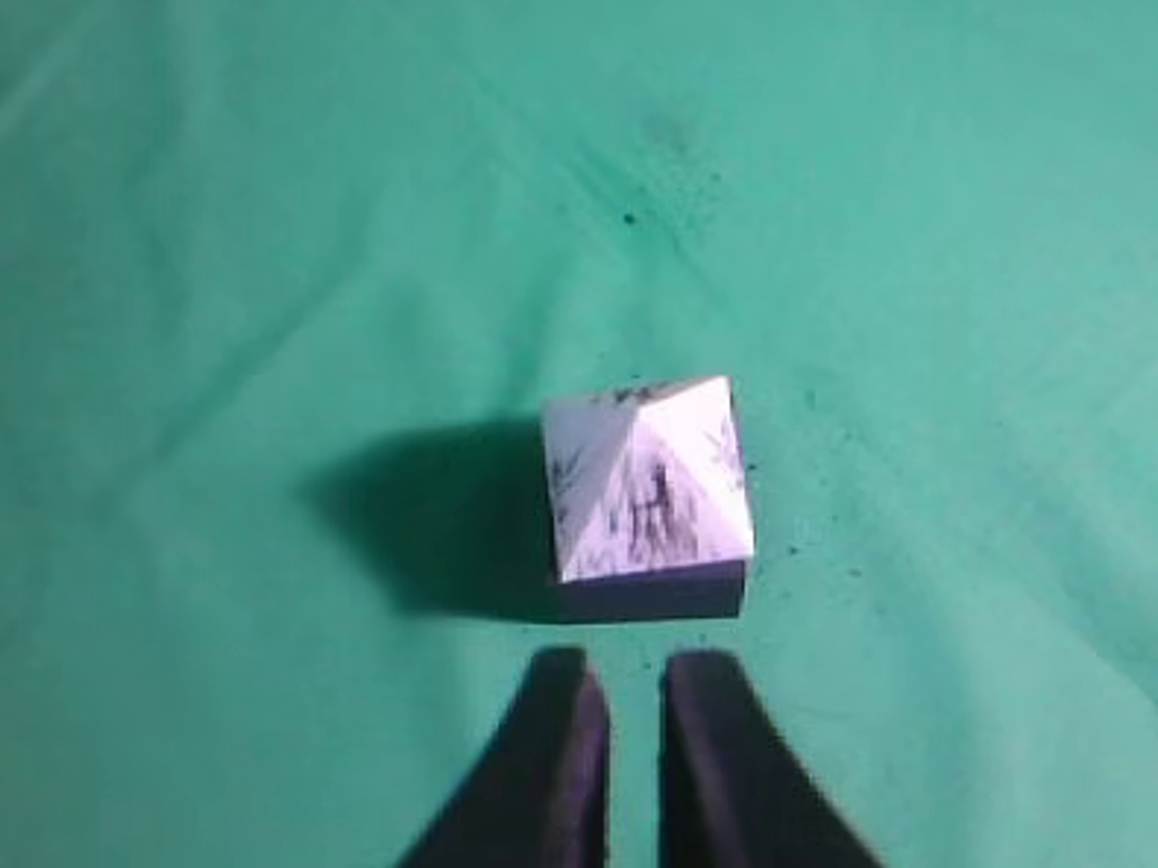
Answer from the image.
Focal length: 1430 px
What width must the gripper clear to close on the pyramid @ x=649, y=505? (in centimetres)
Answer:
Best guess: 5.9 cm.
